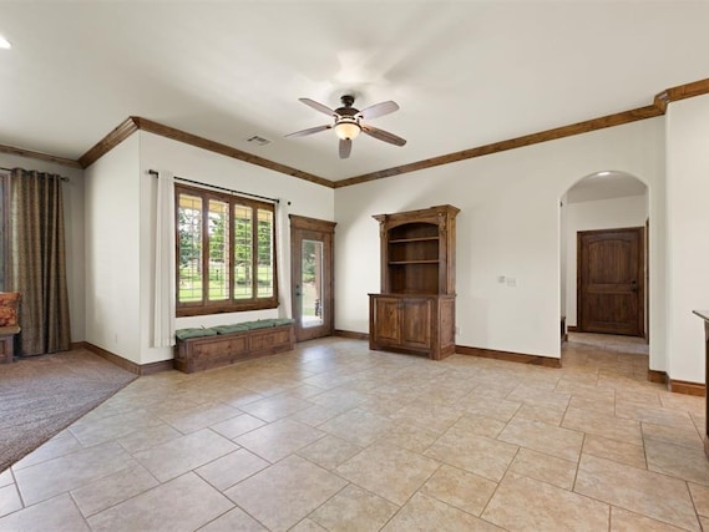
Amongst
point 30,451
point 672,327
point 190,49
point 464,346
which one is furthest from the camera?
point 464,346

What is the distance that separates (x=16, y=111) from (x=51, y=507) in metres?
4.57

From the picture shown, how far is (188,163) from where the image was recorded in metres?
4.87

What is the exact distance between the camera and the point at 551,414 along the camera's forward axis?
9.85 feet

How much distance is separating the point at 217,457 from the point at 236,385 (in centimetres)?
159

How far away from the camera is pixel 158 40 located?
2.90 metres

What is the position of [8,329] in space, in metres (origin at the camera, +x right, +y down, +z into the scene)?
(-4.85, 0.89, 4.93)

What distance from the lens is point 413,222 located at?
5.60 m

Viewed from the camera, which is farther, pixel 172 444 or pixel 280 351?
pixel 280 351

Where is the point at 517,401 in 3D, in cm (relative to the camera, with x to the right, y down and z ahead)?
(163, 135, 331)

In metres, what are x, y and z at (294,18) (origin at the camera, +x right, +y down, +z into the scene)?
(-0.45, -1.90, 2.62)

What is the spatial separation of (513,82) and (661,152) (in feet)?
6.80

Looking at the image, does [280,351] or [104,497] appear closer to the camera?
[104,497]

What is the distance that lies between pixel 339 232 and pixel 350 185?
3.27 ft

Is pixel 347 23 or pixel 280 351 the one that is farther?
pixel 280 351

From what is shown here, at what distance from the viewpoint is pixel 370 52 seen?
2991 millimetres

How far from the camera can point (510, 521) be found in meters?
1.70

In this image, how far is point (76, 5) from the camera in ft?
8.39

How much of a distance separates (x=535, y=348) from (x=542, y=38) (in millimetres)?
3720

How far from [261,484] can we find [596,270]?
27.3ft

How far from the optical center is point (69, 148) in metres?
5.41

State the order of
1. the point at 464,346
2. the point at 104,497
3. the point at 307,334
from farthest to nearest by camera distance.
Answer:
the point at 307,334, the point at 464,346, the point at 104,497

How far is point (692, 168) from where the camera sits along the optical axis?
11.4 ft
